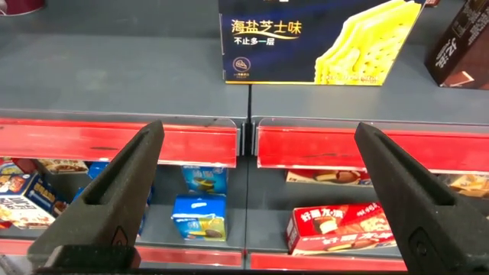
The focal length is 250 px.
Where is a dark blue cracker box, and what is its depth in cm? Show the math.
Position in the image: (199, 209)
Edges: (172, 218), (225, 218)
Apparent size = 225 - 172 = 53 px
Actual size ~ 9.8 cm
Depth = focal length * actual size / apparent size = 250 * 9.8 / 53 = 46.2 cm
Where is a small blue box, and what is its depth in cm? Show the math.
Position in the image: (206, 179)
Edges: (185, 179), (227, 180)
Apparent size = sqrt((227 - 185)**2 + (180 - 179)**2) = 42 px
Actual size ~ 9.5 cm
Depth = focal length * actual size / apparent size = 250 * 9.5 / 42 = 56.5 cm
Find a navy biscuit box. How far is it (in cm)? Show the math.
Position in the image: (319, 42)
Edges: (221, 42), (403, 42)
Apparent size = 403 - 221 = 182 px
Actual size ~ 16.3 cm
Depth = focal length * actual size / apparent size = 250 * 16.3 / 182 = 22.4 cm
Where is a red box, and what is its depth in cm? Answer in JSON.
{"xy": [330, 228], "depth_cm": 46.5}
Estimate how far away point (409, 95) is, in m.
0.250
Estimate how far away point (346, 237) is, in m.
0.469
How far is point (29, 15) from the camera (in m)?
0.358
